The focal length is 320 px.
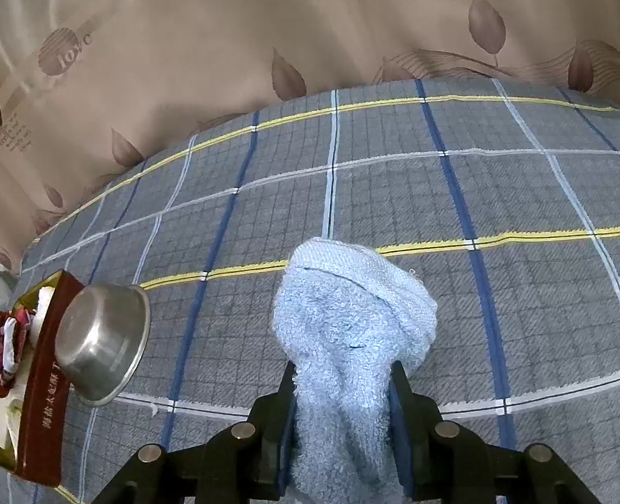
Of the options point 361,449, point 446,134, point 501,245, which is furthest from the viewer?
point 446,134

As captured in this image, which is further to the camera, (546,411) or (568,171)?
(568,171)

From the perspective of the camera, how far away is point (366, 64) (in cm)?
34.7

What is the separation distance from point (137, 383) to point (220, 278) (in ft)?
0.366

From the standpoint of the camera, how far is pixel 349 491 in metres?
0.075

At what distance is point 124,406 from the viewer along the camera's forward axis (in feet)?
0.658

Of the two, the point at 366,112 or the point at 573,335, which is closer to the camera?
the point at 573,335

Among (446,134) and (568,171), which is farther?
(446,134)

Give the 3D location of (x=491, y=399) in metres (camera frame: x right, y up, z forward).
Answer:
(0.093, -0.075, 0.130)

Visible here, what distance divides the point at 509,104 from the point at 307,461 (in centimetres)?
39.8

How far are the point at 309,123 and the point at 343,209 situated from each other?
0.523 ft

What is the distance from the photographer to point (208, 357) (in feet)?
0.671

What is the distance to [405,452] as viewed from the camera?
6.6 centimetres

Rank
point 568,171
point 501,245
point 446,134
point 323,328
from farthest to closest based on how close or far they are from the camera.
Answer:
point 446,134, point 568,171, point 501,245, point 323,328

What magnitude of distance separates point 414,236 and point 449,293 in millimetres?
53

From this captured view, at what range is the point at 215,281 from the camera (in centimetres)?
24.9

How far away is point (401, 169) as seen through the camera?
26.5cm

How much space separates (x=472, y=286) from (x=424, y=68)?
318mm

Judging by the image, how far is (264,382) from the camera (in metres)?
0.180

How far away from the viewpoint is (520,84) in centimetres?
31.1

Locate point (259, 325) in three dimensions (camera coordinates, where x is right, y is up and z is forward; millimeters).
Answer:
(-35, -49, 209)

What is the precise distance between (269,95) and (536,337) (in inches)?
16.18

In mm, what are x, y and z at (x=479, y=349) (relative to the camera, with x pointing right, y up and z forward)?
(93, -52, 150)
